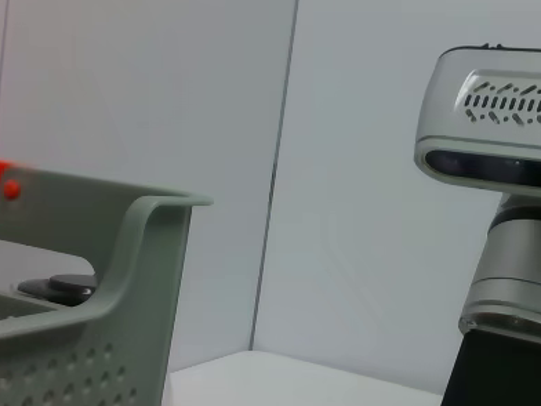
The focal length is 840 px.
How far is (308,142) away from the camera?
2.853 feet

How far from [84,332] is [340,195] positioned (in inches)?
23.57

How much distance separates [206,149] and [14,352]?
0.532 meters

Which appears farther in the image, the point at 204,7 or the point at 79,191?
the point at 204,7

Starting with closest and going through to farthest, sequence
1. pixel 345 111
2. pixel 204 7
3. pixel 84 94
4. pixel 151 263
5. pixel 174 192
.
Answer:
1. pixel 151 263
2. pixel 174 192
3. pixel 84 94
4. pixel 204 7
5. pixel 345 111

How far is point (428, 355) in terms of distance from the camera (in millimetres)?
826

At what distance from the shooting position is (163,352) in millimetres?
330

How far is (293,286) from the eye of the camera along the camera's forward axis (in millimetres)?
883

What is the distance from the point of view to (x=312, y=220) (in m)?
0.871

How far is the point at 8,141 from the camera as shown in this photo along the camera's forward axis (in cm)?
57.0

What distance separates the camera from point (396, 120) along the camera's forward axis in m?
0.830

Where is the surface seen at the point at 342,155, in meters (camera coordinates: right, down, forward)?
(0.074, -0.049, 0.854)

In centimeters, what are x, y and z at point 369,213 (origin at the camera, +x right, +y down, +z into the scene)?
(10.0, 1.0, 84.6)

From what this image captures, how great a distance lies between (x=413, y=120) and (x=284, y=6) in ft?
0.566

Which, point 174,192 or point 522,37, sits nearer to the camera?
point 174,192

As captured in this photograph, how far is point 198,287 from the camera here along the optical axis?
79.6cm

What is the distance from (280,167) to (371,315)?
18.1 centimetres

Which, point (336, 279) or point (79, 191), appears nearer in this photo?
point (79, 191)

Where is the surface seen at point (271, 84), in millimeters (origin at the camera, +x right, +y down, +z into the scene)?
(1, -119, 852)

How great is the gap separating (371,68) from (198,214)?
0.230 metres

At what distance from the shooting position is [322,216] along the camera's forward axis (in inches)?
34.11

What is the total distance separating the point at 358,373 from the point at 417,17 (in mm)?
361

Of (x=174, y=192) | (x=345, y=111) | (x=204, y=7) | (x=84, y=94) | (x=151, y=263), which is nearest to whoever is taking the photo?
(x=151, y=263)
